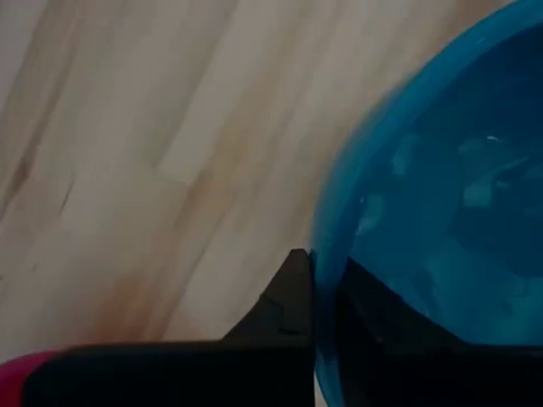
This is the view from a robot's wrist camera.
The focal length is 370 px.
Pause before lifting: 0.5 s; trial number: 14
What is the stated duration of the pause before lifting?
The stated pause before lifting is 0.5 s.

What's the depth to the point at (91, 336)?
9.3 in

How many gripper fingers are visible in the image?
Two fingers

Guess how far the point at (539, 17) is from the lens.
3.4 in

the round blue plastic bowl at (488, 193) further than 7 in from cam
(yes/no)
No

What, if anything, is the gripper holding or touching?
The gripper appears to be grasping the rim of a blue bowl.

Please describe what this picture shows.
Black gripper fingers are positioned at the rim of a blue bowl above a light wooden surface, with part of a pinkish-red object visible at the lower left.

